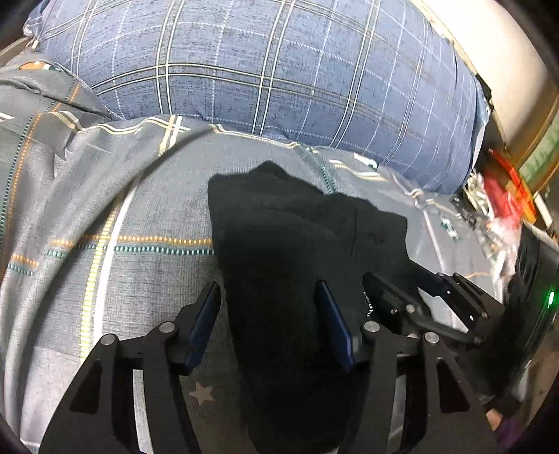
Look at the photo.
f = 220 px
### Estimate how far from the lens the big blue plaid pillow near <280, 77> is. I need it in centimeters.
26.1 centimeters.

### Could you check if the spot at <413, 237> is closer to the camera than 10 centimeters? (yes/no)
No.

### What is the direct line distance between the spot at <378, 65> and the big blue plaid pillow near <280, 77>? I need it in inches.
7.7 inches.

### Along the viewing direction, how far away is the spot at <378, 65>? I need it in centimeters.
26.7 centimeters.

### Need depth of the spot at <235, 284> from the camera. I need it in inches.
4.2 inches.

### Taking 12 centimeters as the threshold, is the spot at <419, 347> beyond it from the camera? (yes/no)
No.

